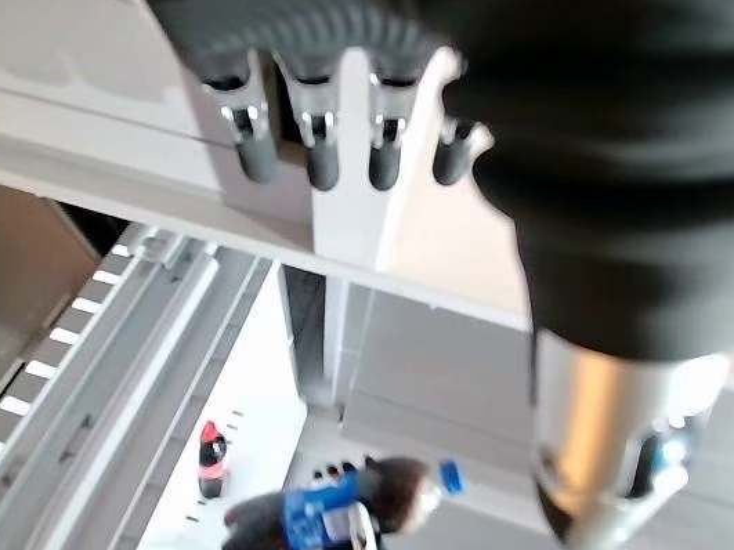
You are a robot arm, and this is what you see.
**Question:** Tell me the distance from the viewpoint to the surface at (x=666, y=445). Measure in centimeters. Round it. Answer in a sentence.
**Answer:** It's 8 cm away.

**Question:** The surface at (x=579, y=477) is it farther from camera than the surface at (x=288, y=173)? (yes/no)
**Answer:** No

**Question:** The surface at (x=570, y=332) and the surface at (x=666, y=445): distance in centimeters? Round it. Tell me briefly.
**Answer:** About 3 cm apart.

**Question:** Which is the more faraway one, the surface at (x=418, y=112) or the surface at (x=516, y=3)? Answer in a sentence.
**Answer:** It's the surface at (x=418, y=112).

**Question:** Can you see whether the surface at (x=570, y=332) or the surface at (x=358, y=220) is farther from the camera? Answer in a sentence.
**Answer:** The surface at (x=358, y=220) is the farther one.

